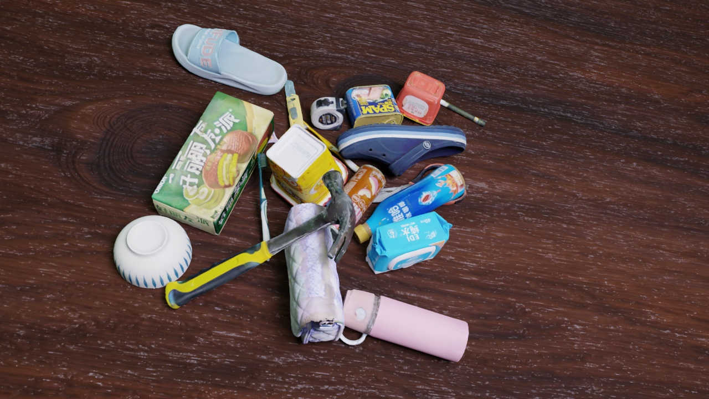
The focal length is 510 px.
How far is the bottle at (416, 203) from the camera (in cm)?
90.8
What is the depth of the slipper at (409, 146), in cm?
95.8
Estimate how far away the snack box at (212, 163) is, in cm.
88.3
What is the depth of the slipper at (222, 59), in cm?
101.4
